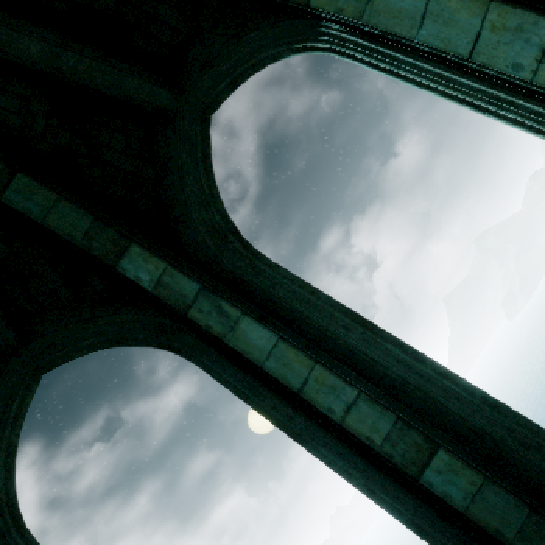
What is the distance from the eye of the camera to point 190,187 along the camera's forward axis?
5526 millimetres

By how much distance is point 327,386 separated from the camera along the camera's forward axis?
455 cm

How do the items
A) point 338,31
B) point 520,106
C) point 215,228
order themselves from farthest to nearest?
point 215,228 > point 338,31 > point 520,106

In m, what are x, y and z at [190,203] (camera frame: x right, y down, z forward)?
(-0.90, -0.78, 5.52)

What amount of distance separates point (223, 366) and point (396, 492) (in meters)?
2.03

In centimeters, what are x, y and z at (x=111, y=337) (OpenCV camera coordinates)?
(-177, 70, 553)

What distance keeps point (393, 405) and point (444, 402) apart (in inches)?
18.0

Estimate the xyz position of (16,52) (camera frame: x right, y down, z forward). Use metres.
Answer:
(-2.49, -2.16, 4.87)

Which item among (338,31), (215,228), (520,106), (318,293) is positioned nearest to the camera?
(520,106)

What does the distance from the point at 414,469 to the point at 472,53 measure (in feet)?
10.9

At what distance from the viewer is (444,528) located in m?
4.26

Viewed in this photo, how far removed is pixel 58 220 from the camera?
200 inches

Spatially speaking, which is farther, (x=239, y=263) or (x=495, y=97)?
(x=239, y=263)

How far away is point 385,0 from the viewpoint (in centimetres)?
372

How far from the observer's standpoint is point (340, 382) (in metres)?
4.53

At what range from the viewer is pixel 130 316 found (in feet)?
17.9

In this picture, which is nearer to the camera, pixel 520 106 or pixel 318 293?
pixel 520 106

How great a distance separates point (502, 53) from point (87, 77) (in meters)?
3.95

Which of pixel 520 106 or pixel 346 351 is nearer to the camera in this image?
pixel 520 106

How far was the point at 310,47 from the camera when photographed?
4.78m

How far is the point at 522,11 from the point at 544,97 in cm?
62

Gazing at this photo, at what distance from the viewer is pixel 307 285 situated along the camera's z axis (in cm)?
518

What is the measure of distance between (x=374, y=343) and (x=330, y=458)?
3.80 feet
